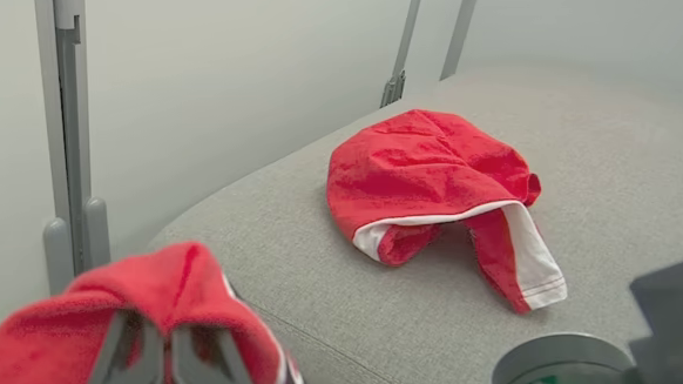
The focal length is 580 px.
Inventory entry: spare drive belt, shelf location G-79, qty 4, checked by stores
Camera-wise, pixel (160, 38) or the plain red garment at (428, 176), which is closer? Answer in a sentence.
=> Of pixel (160, 38) and the plain red garment at (428, 176), the one in front from the camera's view is the plain red garment at (428, 176).
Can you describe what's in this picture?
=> A gripper at the lower left is holding red fabric, while another red piece of cloth with white trim lies crumpled on a grey fabric-covered surface in front of pale panels.
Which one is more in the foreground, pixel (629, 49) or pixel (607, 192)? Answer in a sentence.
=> Comparing pixel (629, 49) with pixel (607, 192), the nearer to the camera is pixel (607, 192).
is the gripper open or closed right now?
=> Closed, or nearly so, on fabric
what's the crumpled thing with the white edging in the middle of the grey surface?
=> It's a red piece of fabric with white trim, likely a garment.
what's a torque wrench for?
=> It tightens a bolt or nut to a set torque.
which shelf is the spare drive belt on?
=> Shelf G-79
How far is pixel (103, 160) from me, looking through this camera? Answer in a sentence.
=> The image puts pixel (103, 160) at a depth of 78.2 cm.
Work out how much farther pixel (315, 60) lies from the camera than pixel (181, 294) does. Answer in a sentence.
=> From the camera, pixel (315, 60) is more distant than pixel (181, 294) by 118.6 cm.
